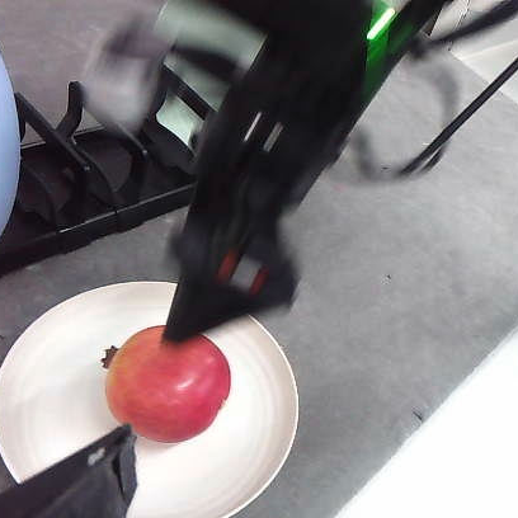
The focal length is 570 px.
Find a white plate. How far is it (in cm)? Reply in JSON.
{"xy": [198, 481], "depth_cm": 40.0}
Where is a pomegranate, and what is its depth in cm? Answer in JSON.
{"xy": [168, 387], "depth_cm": 36.5}
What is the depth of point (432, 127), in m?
0.826
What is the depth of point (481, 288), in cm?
64.1
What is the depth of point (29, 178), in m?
0.495
